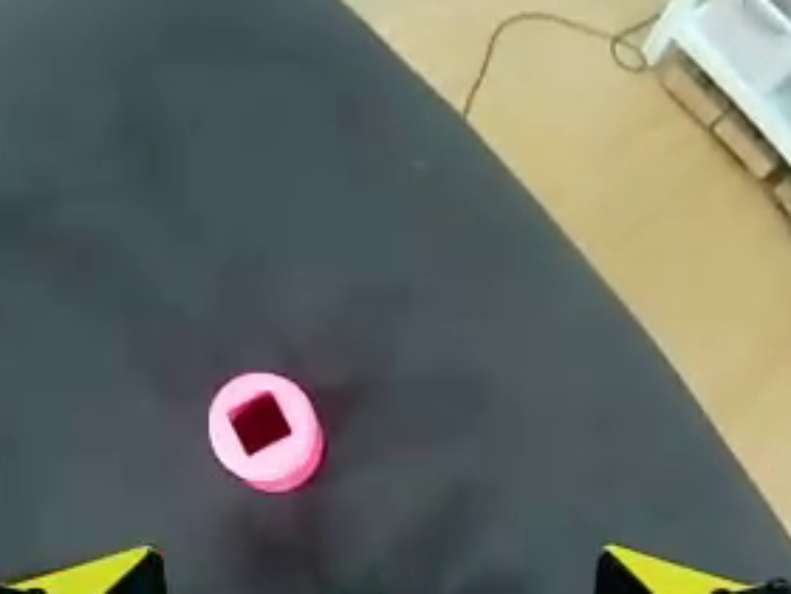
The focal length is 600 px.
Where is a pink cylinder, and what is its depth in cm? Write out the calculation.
Location: (261, 417)
Opposite edges: (266, 374), (266, 490)
Span in pixels = 490 - 374 = 116 px
True span ~ 3.8 cm
Distance from the camera = focal length * true span / span in pixels = 600 * 3.8 / 116 = 19.7 cm
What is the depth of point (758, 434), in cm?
105.9
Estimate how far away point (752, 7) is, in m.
0.94
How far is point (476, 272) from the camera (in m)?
0.27
